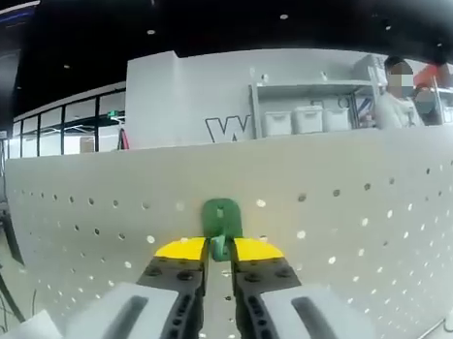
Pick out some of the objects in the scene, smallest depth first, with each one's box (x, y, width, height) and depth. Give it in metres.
- white storage bin: [323, 108, 28, 24], 1.901 m
- white storage bin: [292, 106, 31, 28], 1.940 m
- white storage bin: [264, 111, 28, 26], 1.998 m
- gray metal shelf: [249, 79, 124, 60], 2.081 m

